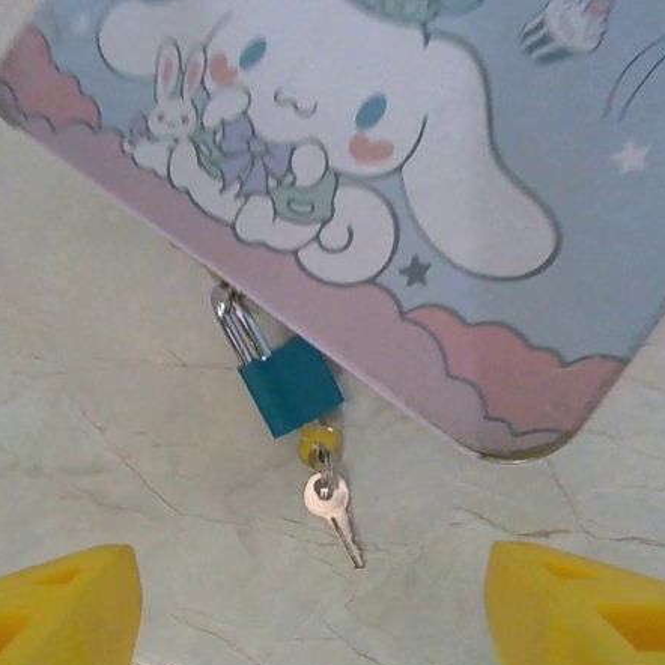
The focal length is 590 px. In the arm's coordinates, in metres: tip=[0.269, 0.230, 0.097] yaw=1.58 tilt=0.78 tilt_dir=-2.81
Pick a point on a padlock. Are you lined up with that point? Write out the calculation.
Padlock: at (289, 379)
Where the gripper would land if lowered vertically: (400, 547)
Gap right in the image ≈ -0.029 m
Gap up in the image ≈ 0.048 m
Image right, in the arm's axes = (cos(yaw), sin(yaw)) = (cos(1.58), sin(1.58)) = (-0.009, 1.000)
Image up, in the arm's axes = (-sin(yaw), cos(yaw)) = (-1.000, -0.009)
Move = gap right * image right + gap up * image up = -0.029 * (-0.009, 1.000) + 0.048 * (-1.000, -0.009) = (-0.048, -0.029) m
Goal = tip + move = (0.269, 0.230) + (-0.048, -0.029) = (0.221, 0.201) m
Length of the move = sqrt((-0.048)^2 + (-0.029)^2) = 0.056 m
Lined up (within 0.02 m)? 0.056 >= 0.02, so no
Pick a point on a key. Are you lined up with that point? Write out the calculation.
Key: at (327, 485)
Where the gripper would land if lowered vertically: (400, 547)
Gap right in the image ≈ -0.022 m
Gap up in the image ≈ 0.018 m
Image right, in the arm's axes = (cos(yaw), sin(yaw)) = (cos(1.58), sin(1.58)) = (-0.009, 1.000)
Image up, in the arm's axes = (-sin(yaw), cos(yaw)) = (-1.000, -0.009)
Move = gap right * image right + gap up * image up = -0.022 * (-0.009, 1.000) + 0.018 * (-1.000, -0.009) = (-0.018, -0.022) m
Goal = tip + move = (0.269, 0.230) + (-0.018, -0.022) = (0.251, 0.208) m
Length of the move = sqrt((-0.018)^2 + (-0.022)^2) = 0.028 m
Lined up (within 0.02 m)? 0.028 >= 0.02, so no
